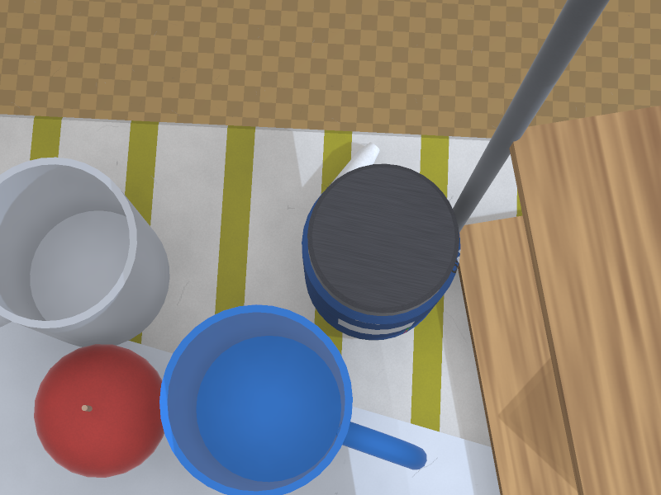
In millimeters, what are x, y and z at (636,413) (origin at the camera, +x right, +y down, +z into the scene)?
(98, 54, 361)

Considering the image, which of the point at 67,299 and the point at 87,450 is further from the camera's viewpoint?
the point at 67,299

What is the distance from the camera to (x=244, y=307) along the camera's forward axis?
0.45 meters

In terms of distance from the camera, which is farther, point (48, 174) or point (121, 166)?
point (121, 166)

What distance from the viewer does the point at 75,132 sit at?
0.56m

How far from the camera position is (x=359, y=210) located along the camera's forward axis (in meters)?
0.46

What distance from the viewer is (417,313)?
46.8 centimetres

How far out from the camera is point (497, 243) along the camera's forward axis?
21.53 inches

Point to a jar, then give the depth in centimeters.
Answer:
[379, 251], 45.2 centimeters

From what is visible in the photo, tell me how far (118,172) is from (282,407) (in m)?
0.14

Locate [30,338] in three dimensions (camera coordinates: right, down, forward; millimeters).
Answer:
(-146, 44, 546)

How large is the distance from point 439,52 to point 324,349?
1137mm

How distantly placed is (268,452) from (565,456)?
140 mm

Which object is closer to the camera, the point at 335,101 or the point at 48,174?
the point at 48,174

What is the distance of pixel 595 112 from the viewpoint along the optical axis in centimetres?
154.0

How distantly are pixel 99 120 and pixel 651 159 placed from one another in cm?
29.7

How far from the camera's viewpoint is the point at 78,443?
19.13 inches

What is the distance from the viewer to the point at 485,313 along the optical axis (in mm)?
541
